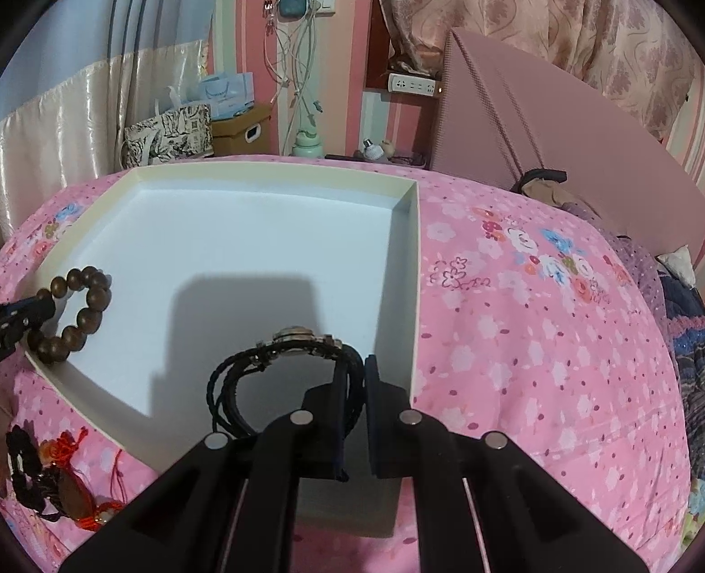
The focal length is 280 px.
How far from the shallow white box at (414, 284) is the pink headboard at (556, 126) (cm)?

about 91.1 cm

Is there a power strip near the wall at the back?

Yes, a white one.

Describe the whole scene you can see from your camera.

You are looking over a bed with a pink floral sheet, where a white open box sits with a beaded bracelet at its left side and a dark braided loop at your gripper. More dark and red corded items lie at the lower left. Behind the bed are a striped wall, curtains, hanging cables and a few stored items.

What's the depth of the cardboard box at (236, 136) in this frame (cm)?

about 64.0 cm

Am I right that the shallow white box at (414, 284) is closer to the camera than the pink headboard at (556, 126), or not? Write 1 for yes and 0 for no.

1

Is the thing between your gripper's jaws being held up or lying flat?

It is being held upright between the jaws.

